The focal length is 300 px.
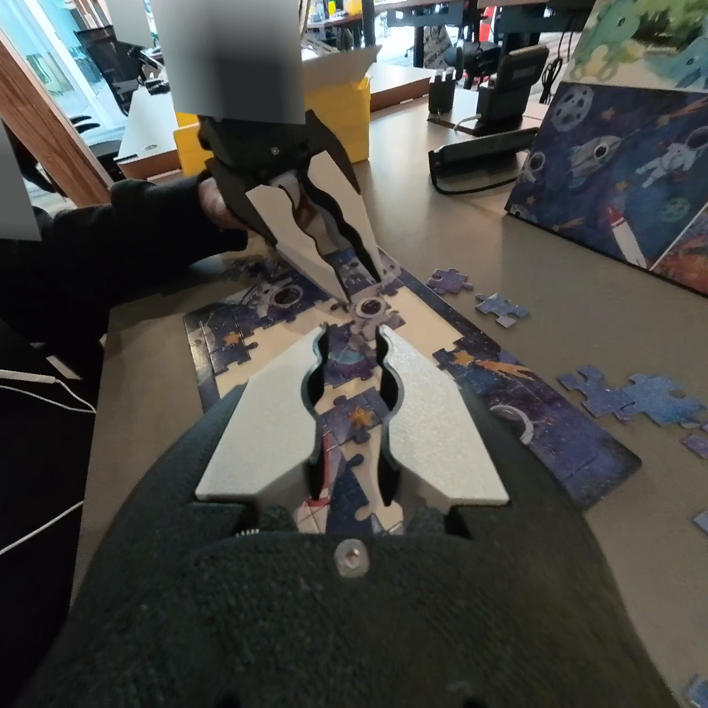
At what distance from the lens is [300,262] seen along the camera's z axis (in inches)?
8.19

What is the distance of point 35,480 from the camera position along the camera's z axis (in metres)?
0.195

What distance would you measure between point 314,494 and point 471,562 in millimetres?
39

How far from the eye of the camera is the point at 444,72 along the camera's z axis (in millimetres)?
586

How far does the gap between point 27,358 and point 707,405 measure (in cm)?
48.5

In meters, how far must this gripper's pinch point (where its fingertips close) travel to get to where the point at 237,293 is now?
0.205

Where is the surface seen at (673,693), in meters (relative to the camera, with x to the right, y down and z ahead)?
(0.121, 0.128, 0.112)

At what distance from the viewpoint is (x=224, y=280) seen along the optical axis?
0.331 meters

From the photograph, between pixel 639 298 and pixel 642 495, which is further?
pixel 639 298

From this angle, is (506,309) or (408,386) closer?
(408,386)

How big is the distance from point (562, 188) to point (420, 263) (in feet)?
0.485

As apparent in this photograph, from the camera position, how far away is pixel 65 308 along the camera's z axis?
1.083ft

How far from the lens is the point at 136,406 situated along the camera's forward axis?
0.236 metres

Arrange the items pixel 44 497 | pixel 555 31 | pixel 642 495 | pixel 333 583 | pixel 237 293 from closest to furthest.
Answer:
pixel 333 583, pixel 642 495, pixel 44 497, pixel 237 293, pixel 555 31

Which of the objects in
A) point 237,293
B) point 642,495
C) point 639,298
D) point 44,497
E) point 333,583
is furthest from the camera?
point 237,293

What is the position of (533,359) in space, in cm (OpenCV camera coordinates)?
(12.8, 0.4, 21.2)

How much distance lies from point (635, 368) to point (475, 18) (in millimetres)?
2584

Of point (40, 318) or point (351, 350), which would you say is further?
point (40, 318)

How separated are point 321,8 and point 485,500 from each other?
5.146m

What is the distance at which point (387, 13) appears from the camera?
7.417ft

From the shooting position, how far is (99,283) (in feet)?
1.068

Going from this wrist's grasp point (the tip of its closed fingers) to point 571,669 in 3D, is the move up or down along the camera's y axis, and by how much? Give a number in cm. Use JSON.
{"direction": "down", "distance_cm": 5.6}

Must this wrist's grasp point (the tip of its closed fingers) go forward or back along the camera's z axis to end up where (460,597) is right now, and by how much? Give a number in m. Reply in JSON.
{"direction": "back", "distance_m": 0.107}

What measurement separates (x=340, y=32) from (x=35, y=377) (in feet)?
15.605

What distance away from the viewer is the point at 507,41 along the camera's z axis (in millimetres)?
1780

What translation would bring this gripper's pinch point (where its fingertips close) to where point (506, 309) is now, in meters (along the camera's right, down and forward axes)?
(0.125, -0.022, 0.092)

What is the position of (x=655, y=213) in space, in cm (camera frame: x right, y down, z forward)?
(23.8, -11.1, 23.5)
